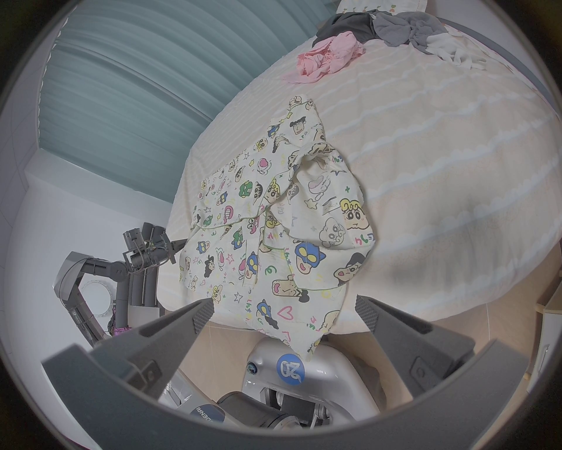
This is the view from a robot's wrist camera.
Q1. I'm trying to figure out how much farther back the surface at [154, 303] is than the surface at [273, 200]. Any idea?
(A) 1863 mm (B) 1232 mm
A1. B

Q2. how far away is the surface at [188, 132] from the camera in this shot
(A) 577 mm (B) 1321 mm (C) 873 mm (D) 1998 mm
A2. B

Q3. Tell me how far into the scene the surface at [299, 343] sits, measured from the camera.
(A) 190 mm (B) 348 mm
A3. A

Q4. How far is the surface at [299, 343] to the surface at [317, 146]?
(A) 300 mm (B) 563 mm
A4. A

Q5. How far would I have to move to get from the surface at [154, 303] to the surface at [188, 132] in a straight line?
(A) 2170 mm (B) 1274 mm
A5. A

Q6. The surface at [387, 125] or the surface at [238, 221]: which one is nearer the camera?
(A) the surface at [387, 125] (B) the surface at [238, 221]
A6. A

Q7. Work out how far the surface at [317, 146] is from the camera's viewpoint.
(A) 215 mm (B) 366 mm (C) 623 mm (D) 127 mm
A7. A

